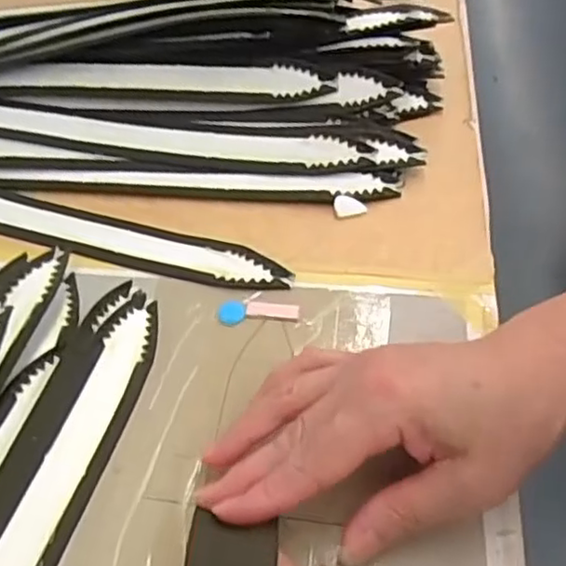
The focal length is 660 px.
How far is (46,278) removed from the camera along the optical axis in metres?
0.36

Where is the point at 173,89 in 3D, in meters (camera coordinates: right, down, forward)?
(-0.080, -0.141, 0.480)

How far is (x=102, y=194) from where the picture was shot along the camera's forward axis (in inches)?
17.51

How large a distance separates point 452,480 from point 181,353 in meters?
0.16

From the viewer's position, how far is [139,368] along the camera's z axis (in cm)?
34.6

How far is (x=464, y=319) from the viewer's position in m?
0.38

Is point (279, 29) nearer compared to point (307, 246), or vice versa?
point (307, 246)

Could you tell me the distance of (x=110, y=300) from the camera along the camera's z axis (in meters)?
0.36

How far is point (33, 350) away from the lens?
0.34 meters

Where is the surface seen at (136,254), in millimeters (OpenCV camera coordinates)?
(-93, -18, 409)

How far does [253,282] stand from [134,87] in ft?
0.64

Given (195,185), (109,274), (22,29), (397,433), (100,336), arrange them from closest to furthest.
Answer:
(397,433) → (100,336) → (109,274) → (195,185) → (22,29)

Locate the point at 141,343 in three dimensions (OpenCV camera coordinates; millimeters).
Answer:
(-78, 34, 354)

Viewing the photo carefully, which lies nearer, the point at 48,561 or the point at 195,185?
the point at 48,561

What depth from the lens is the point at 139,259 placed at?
0.41 m

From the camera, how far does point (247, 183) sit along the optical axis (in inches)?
17.49

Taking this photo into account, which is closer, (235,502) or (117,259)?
(235,502)

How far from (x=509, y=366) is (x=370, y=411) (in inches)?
2.46

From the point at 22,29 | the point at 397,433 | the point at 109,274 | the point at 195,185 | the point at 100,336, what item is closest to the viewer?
the point at 397,433

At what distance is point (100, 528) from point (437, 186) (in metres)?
0.30

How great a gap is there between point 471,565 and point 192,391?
0.15 meters

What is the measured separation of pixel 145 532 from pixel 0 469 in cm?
7.4

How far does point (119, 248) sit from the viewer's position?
0.41 m
